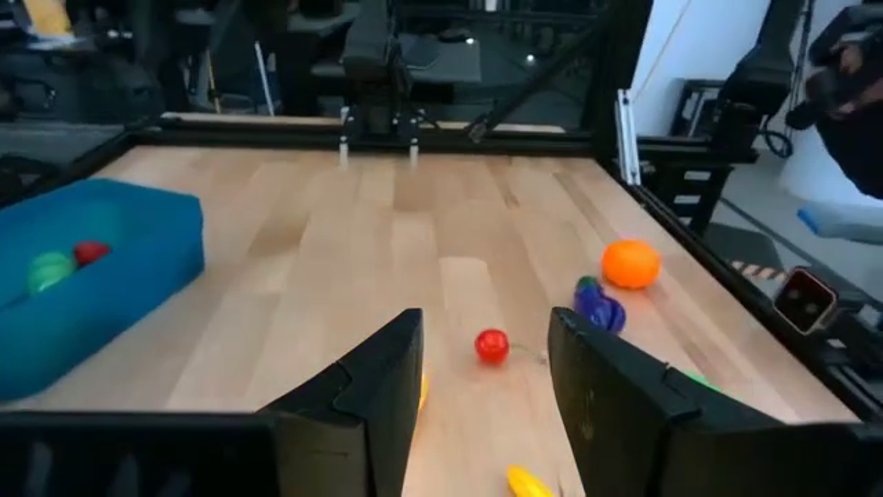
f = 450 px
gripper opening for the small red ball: 0.024 meters
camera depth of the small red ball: 0.318 meters
